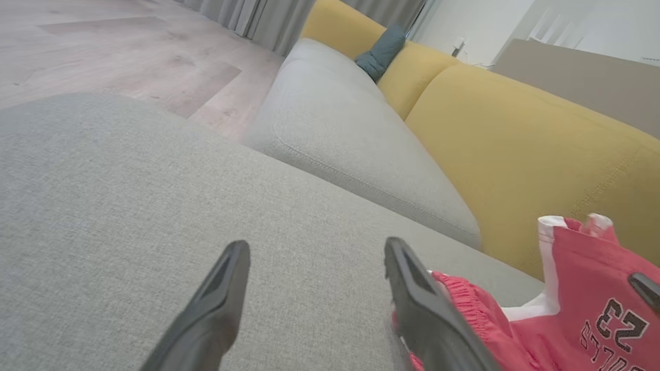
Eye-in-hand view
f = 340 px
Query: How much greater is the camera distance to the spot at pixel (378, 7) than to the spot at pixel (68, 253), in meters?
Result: 3.34 m
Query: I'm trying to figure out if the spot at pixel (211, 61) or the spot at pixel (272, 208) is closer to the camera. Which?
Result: the spot at pixel (272, 208)
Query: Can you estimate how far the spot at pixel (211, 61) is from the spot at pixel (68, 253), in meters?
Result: 2.22 m
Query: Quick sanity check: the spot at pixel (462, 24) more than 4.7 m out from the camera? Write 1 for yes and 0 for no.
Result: 0
